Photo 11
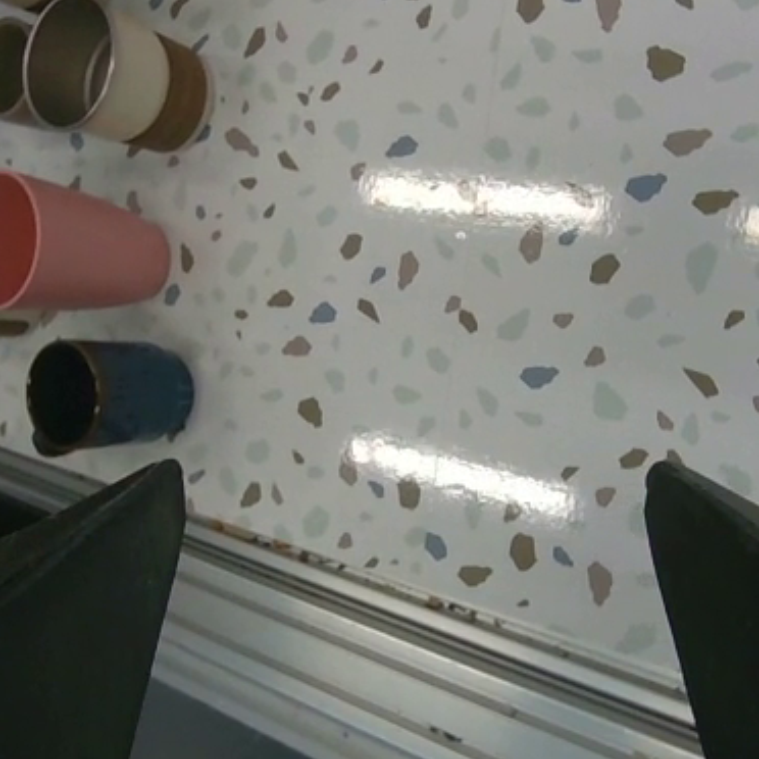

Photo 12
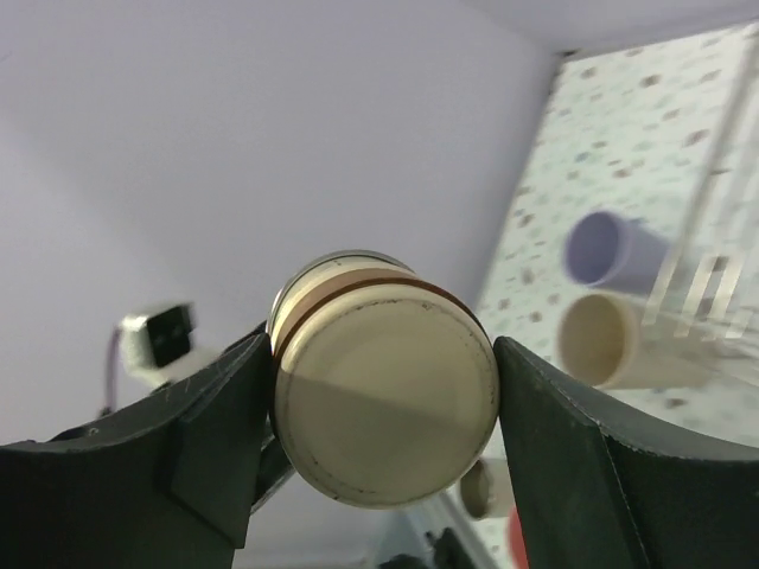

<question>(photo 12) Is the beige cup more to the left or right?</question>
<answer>right</answer>
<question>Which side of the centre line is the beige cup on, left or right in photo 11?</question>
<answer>left</answer>
